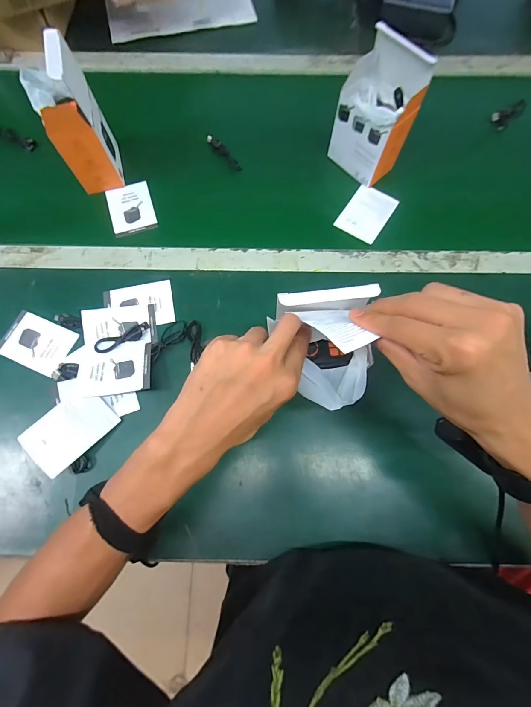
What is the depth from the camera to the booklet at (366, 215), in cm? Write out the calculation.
Edges: (380, 191), (351, 236)
Real span across the view ~ 8.9 cm
Apparent span = sqrt((380 - 351)**2 + (236 - 191)**2) = 54 px
Focal length ~ 330 px
Depth = focal length * real span / apparent span = 330 * 8.9 / 54 = 54.4 cm
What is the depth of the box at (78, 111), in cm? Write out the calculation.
Edges: (44, 30), (123, 186)
Real span across the view ~ 26.3 cm
Apparent span = sqrt((123 - 44)**2 + (186 - 30)**2) = 175 px
Depth = focal length * real span / apparent span = 330 * 26.3 / 175 = 49.6 cm
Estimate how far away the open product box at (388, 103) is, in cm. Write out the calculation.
Edges: (408, 40), (346, 172)
Real span across the view ~ 22.3 cm
Apparent span = sqrt((408 - 346)**2 + (172 - 40)**2) = 146 px
Depth = focal length * real span / apparent span = 330 * 22.3 / 146 = 50.4 cm
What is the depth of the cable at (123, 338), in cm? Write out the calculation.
Edges: (95, 351), (149, 324)
Real span across the view ~ 8.5 cm
Apparent span = sqrt((149 - 95)**2 + (351 - 324)**2) = 60 px
Depth = focal length * real span / apparent span = 330 * 8.5 / 60 = 46.8 cm
